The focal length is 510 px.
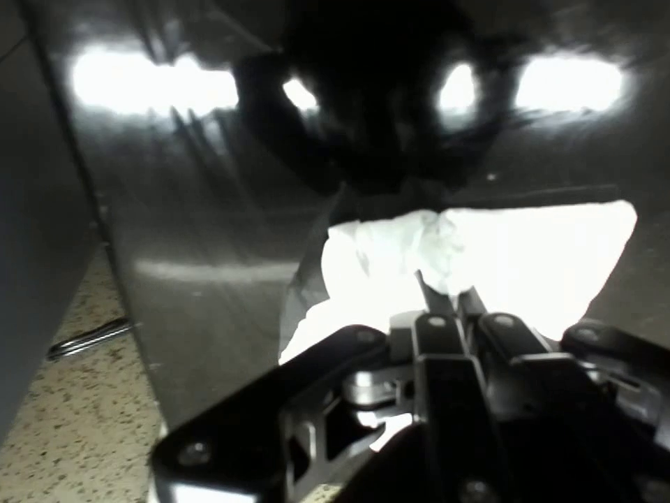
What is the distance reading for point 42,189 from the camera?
0.30m

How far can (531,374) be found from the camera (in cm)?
10.2

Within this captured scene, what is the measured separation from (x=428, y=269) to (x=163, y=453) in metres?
0.09

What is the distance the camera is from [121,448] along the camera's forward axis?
0.35 meters

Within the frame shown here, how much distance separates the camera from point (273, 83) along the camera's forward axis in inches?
4.86

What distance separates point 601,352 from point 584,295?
0.232 feet

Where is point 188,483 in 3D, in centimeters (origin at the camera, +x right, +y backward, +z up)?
(-2.3, -8.0, -3.6)

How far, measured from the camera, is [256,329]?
0.19 m

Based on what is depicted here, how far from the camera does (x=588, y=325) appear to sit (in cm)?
12.5

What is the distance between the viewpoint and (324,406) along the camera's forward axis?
11.4cm

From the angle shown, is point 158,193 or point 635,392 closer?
point 635,392

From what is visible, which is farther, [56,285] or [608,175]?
[56,285]

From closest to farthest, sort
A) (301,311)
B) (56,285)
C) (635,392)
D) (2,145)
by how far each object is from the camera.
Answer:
(635,392), (301,311), (2,145), (56,285)

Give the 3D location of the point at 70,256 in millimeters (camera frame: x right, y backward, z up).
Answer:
(-171, -340, -3)

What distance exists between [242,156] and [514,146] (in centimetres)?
7.4

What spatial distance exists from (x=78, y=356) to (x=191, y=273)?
0.28m

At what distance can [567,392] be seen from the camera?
3.63 inches

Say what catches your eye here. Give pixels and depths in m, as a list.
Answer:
- white cloth [532,262]: 0.166 m
